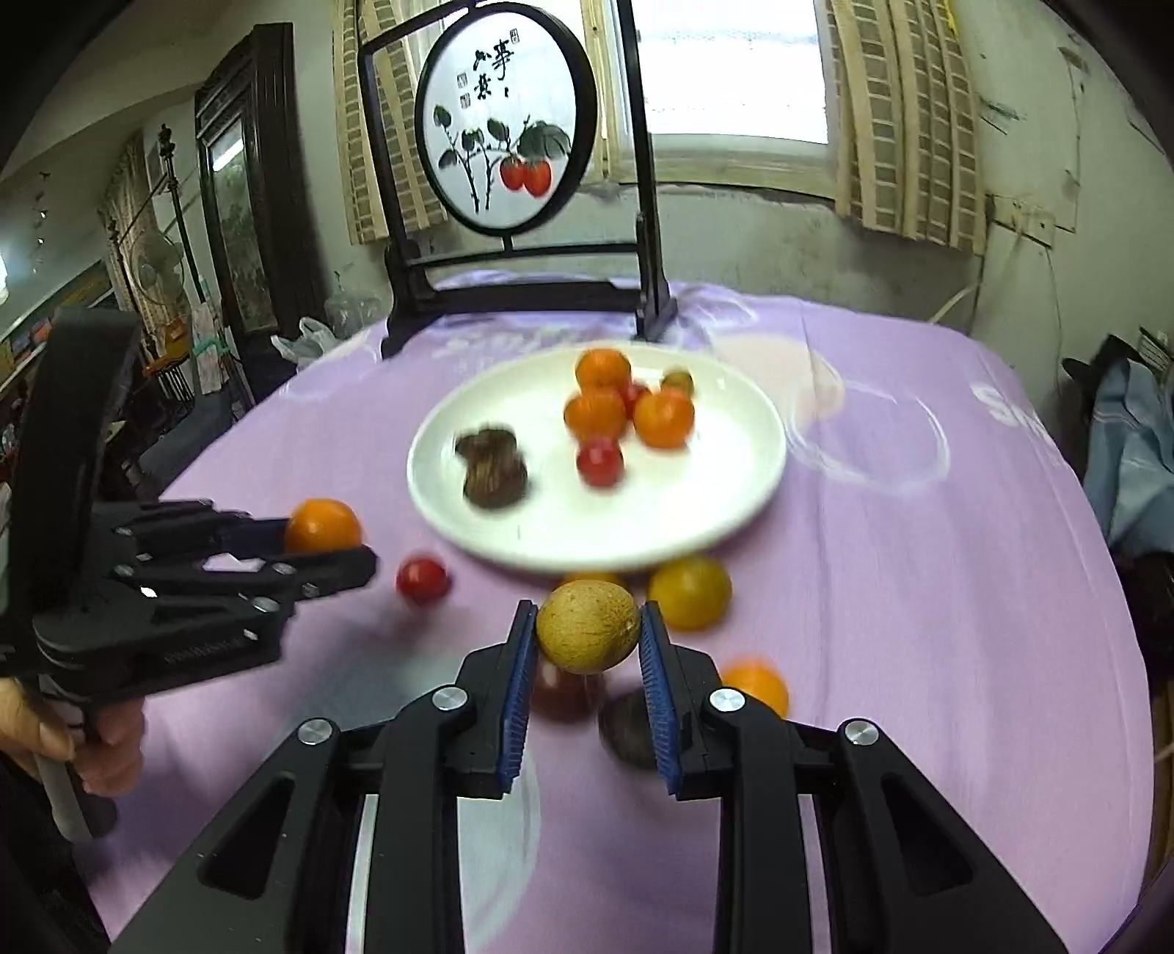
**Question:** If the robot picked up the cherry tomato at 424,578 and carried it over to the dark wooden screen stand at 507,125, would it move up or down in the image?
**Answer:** up

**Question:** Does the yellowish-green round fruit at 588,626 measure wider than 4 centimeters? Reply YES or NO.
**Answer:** NO

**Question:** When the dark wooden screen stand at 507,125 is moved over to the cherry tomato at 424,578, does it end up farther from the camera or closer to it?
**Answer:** closer

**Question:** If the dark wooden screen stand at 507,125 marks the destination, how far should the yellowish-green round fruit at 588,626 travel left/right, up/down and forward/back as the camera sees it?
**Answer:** left 8.6 centimeters, up 42.2 centimeters, forward 24.2 centimeters

